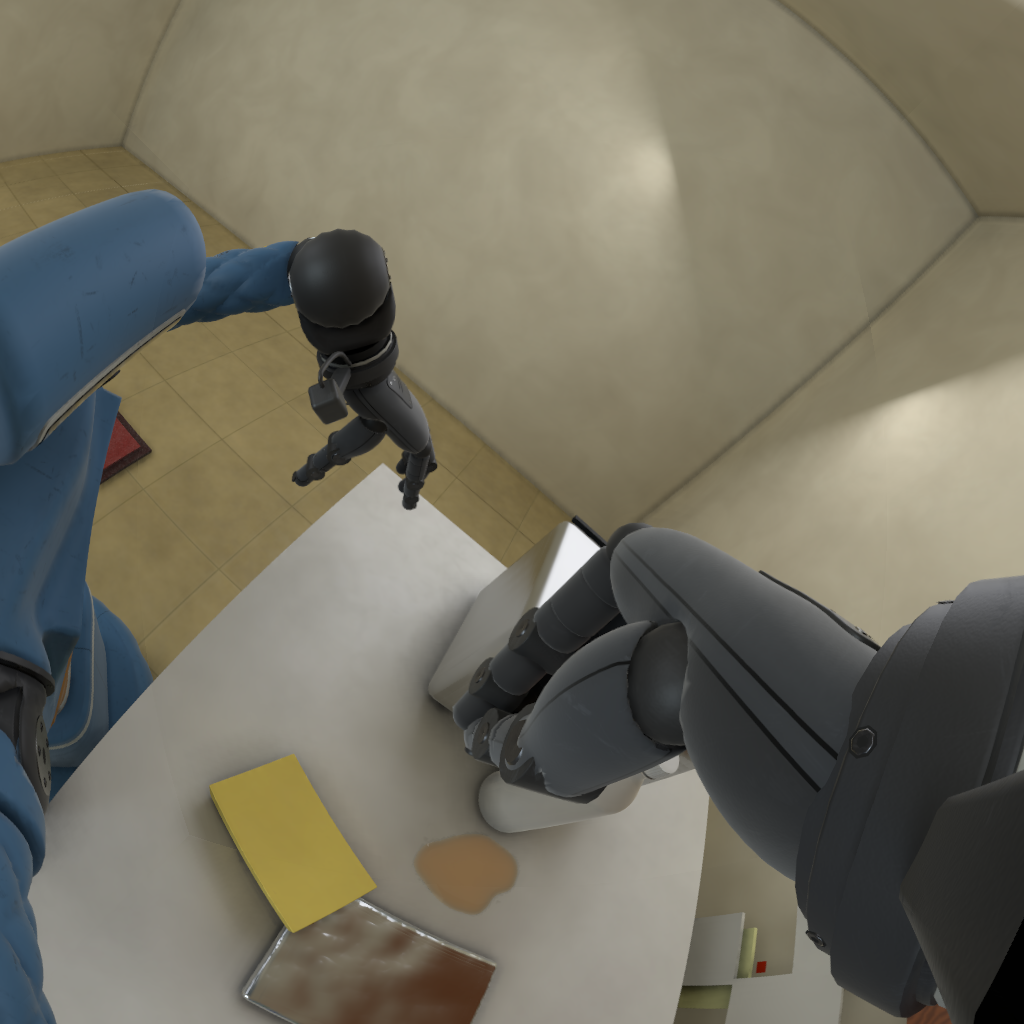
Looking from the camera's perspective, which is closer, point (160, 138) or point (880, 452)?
point (880, 452)

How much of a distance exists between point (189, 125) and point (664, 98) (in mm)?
2951

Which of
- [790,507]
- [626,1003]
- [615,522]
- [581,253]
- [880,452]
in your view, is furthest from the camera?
[615,522]

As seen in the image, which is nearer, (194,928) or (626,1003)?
(194,928)

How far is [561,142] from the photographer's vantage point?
64.29 inches

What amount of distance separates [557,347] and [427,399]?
75.1 centimetres

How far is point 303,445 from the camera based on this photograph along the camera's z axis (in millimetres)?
1752

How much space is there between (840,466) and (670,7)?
2.04 m

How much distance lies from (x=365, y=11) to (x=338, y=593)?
285.5 cm

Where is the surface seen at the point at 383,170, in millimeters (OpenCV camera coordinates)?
(-638, -1696, 1893)

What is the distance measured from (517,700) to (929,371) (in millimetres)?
1717

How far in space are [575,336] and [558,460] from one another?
658 millimetres

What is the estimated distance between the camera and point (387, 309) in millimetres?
319

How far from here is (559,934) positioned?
1.218ft

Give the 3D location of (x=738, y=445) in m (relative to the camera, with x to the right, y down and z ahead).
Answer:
(1.067, -0.313, 2.064)

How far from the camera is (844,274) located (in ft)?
5.04

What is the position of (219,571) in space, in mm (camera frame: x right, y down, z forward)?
(-885, 180, 1253)

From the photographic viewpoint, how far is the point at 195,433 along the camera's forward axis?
4.753 feet

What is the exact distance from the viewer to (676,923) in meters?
0.45

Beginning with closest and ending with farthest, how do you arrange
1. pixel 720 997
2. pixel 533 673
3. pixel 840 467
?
pixel 533 673 < pixel 720 997 < pixel 840 467

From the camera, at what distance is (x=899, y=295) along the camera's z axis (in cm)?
147.4

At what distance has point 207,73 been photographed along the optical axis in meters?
1.68

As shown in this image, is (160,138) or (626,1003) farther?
(160,138)
